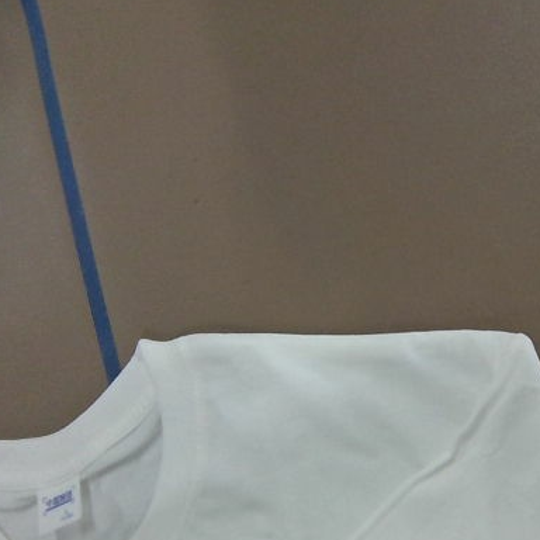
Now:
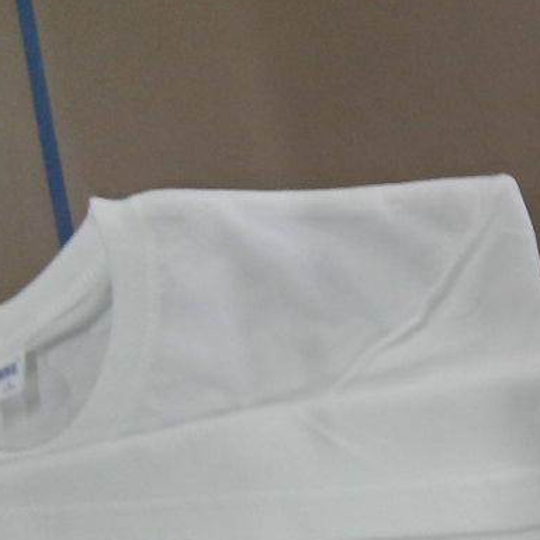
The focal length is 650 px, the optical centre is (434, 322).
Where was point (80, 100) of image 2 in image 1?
[123, 247]
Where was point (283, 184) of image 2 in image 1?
[318, 329]
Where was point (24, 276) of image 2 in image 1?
[73, 406]
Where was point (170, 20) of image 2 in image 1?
[207, 178]
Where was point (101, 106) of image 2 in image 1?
[143, 252]
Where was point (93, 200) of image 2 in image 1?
[141, 341]
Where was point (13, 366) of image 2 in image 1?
[68, 494]
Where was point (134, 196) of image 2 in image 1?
[180, 338]
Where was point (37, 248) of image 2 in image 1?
[85, 380]
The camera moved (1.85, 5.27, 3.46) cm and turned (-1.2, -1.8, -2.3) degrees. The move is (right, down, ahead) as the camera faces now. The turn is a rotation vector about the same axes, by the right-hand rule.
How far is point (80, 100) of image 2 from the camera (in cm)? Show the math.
In image 1: (123, 247)
Lens distortion: small
Without the rotation = (123, 247) rotated by (1.2, 1.8, 2.3) degrees = (150, 222)
Parallax in y = 222 - 100 = 122 px
Pixels from centre = 222 - 322 = -100 px
Depth = (focal length * move down - pixels from centre * move ahead) / parallax = (650 * 5.27 - (-100) * 3.46) / 122 = (3425.5 - (-346)) / 122 = 3771.5 / 122 = 30.9 cm
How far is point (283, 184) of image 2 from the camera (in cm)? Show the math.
In image 1: (318, 329)
Lens distortion: small
Without the rotation = (318, 329) rotated by (1.2, 1.8, 2.3) degrees = (339, 311)
Parallax in y = 311 - 184 = 127 px
Pixels from centre = 311 - 322 = -11 px
Depth = (focal length * move down - pixels from centre * move ahead) / parallax = (650 * 5.27 - (-11) * 3.46) / 127 = (3425.5 - (-38.06)) / 127 = 3463.56 / 127 = 27.3 cm
